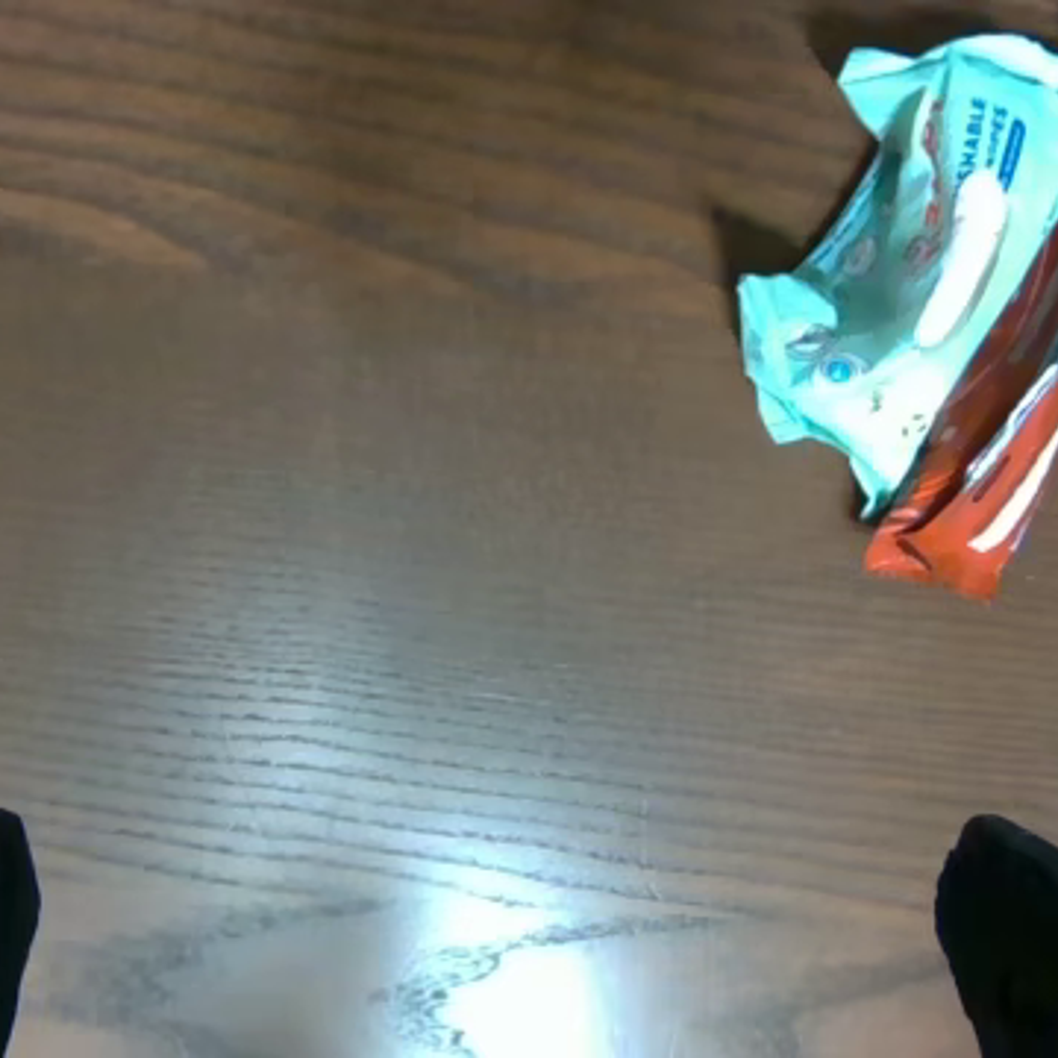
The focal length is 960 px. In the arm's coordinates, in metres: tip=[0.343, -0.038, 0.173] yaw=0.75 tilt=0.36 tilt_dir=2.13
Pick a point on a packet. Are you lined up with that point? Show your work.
Packet: at (991, 116)
Where the gripper would land: (432, 582)
Offset right in the picture ≈ 0.132 m
Offset up in the picture ≈ 0.120 m
Picture right, in the arm's axes = (cos(yaw), sin(yaw)) = (cos(0.75), sin(0.75)) = (0.732, 0.682)
Picture up, in the arm's axes = (-sin(yaw), cos(yaw)) = (-0.682, 0.732)
Move = offset right · picture right + offset up · picture up = 0.132 · (0.732, 0.682) + 0.120 · (-0.682, 0.732) = (0.015, 0.178) m
New position = tip + move = (0.343, -0.038) + (0.015, 0.178) = (0.358, 0.140) m
Length of the move = √(0.015² + 0.178²) = 0.179 m
Lined up (within 0.02 m)? 0.179 ≥ 0.02, so no
